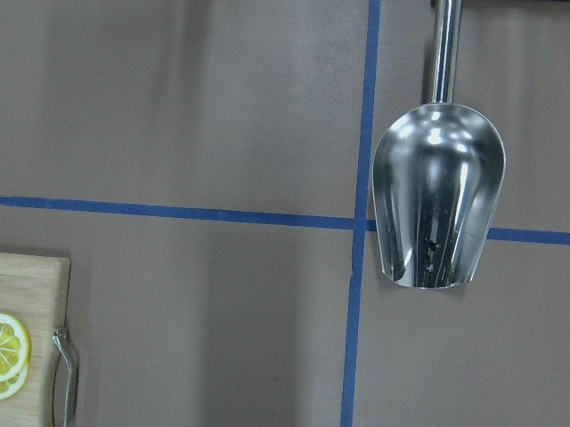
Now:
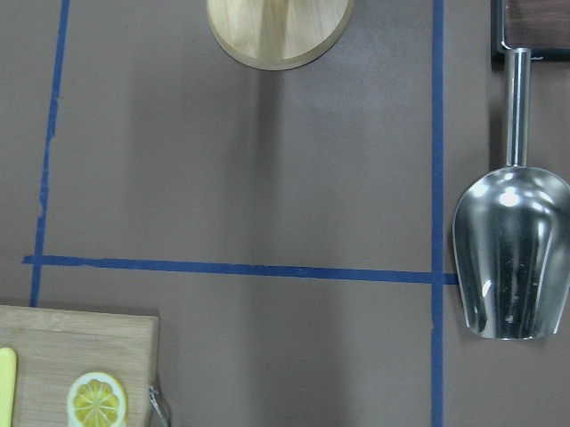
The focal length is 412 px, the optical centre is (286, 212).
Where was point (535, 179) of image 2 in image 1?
[461, 118]
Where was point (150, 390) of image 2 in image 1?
[54, 334]
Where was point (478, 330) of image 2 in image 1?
[394, 279]
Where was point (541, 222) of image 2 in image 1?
[464, 165]
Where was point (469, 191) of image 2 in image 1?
[391, 130]
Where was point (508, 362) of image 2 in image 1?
[426, 313]
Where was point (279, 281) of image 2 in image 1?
[197, 224]
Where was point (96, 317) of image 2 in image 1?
[0, 256]
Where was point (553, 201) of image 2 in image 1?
[478, 142]
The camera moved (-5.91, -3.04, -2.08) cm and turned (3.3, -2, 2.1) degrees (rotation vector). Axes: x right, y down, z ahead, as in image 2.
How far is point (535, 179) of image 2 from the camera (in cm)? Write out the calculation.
In image 1: (461, 118)
Lens distortion: small
Corrected for the turn = (461, 118) rotated by (-3.3, 2, -2.1) degrees = (473, 135)
Parallax in x = 473 - 535 = -62 px
Pixels from centre = 473 - 286 = 187 px
Depth = (focal length * move right - pixels from centre * move ahead) / parallax = (412 * (-5.91) - 187 * (-2.08)) / (-62) = (-2434.92 - (-388.96)) / (-62) = -2045.96 / (-62) = 33.0 cm
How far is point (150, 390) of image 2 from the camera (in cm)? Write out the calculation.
In image 1: (54, 334)
Lens distortion: small
Corrected for the turn = (54, 334) rotated by (-3.3, 2, -2.1) degrees = (73, 366)
Parallax in x = 73 - 150 = -77 px
Pixels from centre = 73 - 286 = -213 px
Depth = (focal length * move right - pixels from centre * move ahead) / parallax = (412 * (-5.91) - (-213) * (-2.08)) / (-77) = (-2434.92 - 443.04) / (-77) = -2877.96 / (-77) = 37.4 cm
